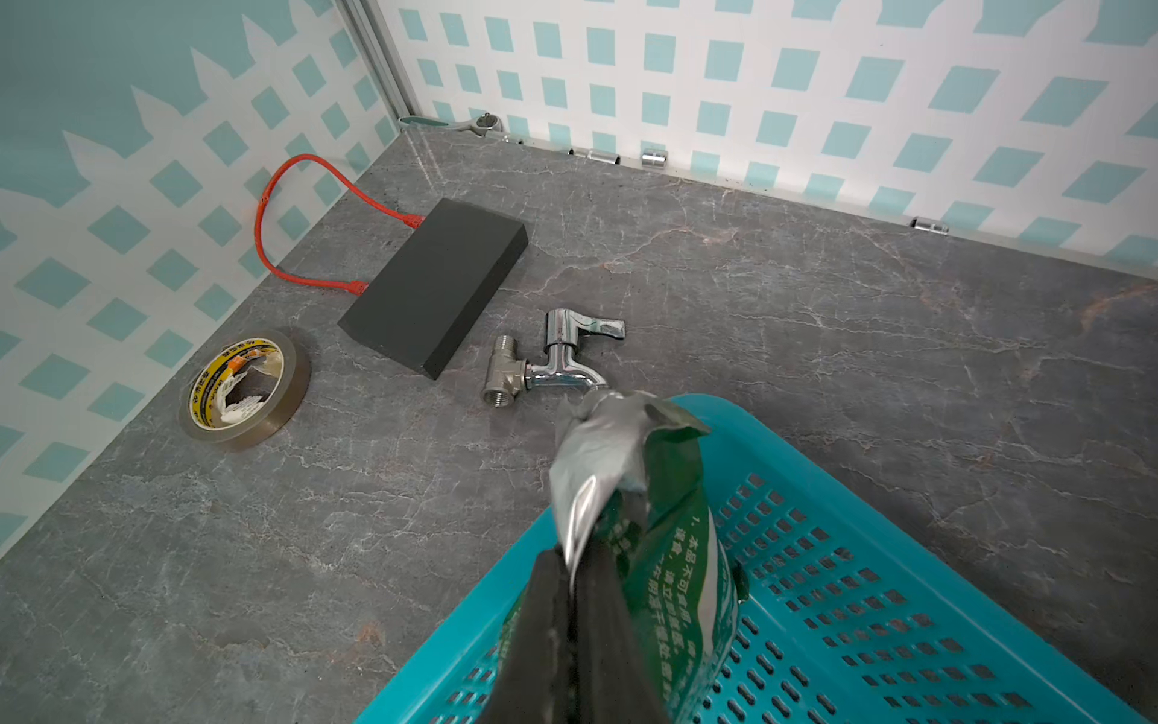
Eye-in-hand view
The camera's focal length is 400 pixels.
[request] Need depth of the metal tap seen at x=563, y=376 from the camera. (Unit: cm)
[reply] Around 31.4 centimeters.
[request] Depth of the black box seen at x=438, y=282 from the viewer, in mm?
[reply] Around 363 millimeters.
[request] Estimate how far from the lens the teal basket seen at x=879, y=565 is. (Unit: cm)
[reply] Around 16.1 centimeters.
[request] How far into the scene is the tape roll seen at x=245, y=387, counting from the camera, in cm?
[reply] Around 35.1 centimeters.
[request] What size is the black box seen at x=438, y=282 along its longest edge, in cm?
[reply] Around 16.3 centimeters.
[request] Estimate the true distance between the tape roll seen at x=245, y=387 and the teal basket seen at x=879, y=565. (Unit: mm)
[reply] Around 450 millimeters.
